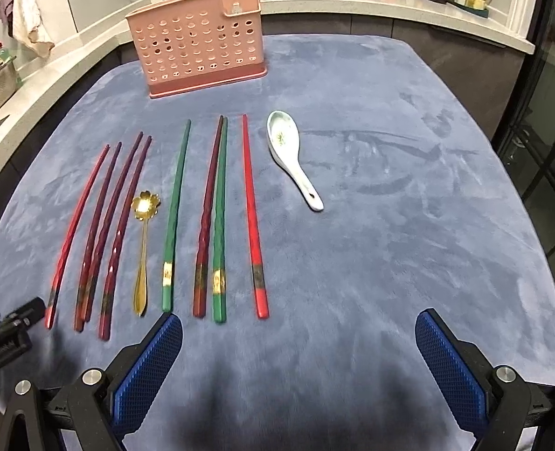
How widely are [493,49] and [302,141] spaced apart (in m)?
0.862

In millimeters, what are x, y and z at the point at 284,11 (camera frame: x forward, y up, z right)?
(606, 559, 5)

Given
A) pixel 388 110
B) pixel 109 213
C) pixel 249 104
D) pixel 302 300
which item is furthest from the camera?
pixel 249 104

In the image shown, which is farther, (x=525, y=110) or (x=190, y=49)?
(x=525, y=110)

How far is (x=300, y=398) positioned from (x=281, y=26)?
32.10 inches

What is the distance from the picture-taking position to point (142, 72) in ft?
1.558

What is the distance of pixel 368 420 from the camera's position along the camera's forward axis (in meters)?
0.140

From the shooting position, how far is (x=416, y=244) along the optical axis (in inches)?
8.25

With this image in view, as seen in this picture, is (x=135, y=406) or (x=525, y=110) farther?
(x=525, y=110)

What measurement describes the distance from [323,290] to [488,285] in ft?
0.443

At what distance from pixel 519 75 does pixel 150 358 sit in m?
1.208

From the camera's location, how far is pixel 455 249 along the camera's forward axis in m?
0.203

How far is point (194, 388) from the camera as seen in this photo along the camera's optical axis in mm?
163

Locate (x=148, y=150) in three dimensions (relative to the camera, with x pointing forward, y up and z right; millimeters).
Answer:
(312, 89, -155)

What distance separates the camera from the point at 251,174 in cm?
26.7

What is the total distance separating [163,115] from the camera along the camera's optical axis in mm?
355

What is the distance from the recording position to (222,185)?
10.31 inches

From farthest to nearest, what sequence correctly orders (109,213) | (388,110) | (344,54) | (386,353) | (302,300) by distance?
(344,54)
(388,110)
(109,213)
(302,300)
(386,353)

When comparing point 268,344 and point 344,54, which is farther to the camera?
point 344,54

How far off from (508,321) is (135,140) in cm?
43.7

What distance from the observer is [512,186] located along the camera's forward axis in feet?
0.778

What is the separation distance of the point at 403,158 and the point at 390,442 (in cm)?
25.1

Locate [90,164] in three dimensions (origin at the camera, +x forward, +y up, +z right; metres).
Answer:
(0.316, 0.080, -0.247)
